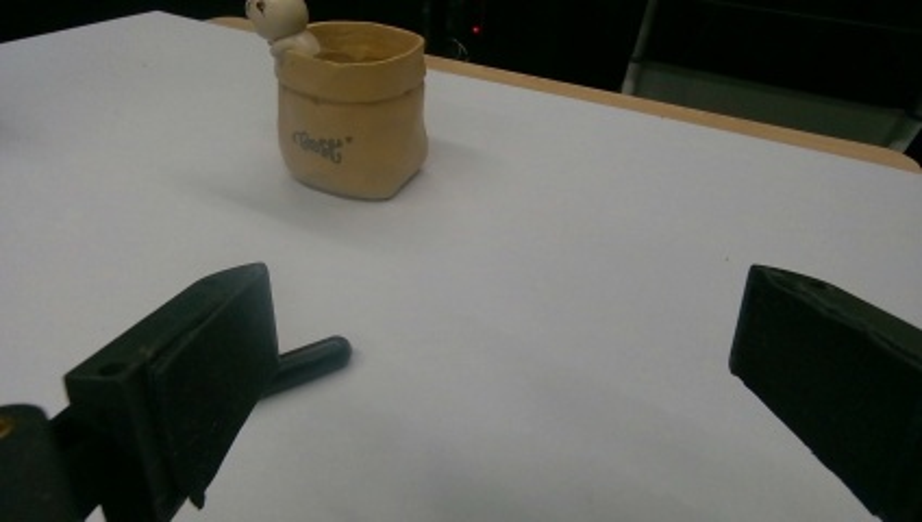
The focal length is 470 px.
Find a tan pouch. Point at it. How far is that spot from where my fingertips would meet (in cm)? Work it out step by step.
Where the fingertips would meet: at (497, 288), depth: about 11.2 cm
Tan pouch: at (353, 142), depth: about 24.1 cm
Ahead = object depth - fingertip depth = 24.1 - 11.2 = 12.9 cm
Right of the fingertips: about -6.3 cm
Down from the fingertips: about -6.7 cm
Total distance = sqrt(ahead^2 + right^2 + down^2) = sqrt(12.9^2 + (-6.3)^2 + (-6.7)^2) = 15.8 cm
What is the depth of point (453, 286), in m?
0.216
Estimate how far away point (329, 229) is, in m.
0.246
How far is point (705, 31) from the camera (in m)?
1.426
